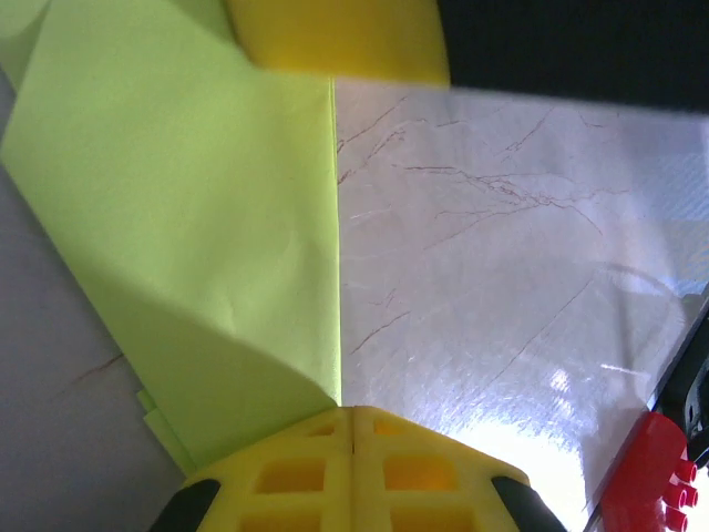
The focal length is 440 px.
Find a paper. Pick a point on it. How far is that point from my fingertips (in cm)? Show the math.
Where the fingertips would meet: pixel (351, 432), depth: about 9.3 cm
Paper: pixel (173, 165), depth: about 7.0 cm
Forward = object depth - fingertip depth = 7.0 - 9.3 = -2.3 cm
Right of the fingertips: about -2.9 cm
Down from the fingertips: about -5.2 cm
Distance = sqrt(forward^2 + right^2 + down^2) = sqrt((-2.3)^2 + (-2.9)^2 + (-5.2)^2) = 6.4 cm
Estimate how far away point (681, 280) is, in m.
0.240
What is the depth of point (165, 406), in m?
0.072
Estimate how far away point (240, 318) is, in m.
0.079
